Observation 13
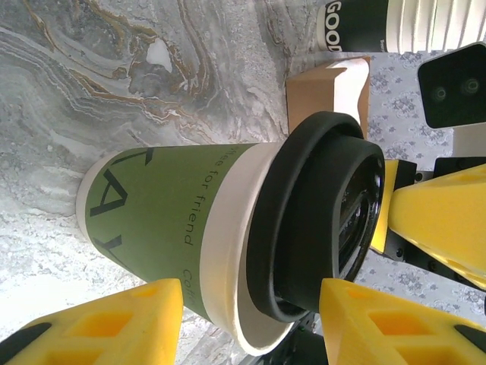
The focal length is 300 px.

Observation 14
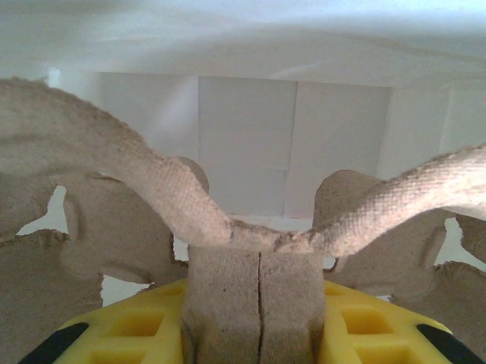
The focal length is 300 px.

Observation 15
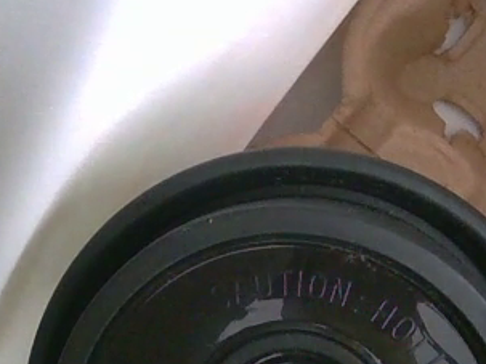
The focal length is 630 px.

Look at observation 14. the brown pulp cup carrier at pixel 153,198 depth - 5.6 centimeters.
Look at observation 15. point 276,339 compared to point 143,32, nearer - Point 276,339.
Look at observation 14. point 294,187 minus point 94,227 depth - 14.7 centimeters.
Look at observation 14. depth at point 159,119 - 21.8 centimeters.
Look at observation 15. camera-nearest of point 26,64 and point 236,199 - Point 236,199.
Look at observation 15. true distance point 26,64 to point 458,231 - 22.4 centimeters.
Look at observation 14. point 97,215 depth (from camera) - 8.6 centimeters.
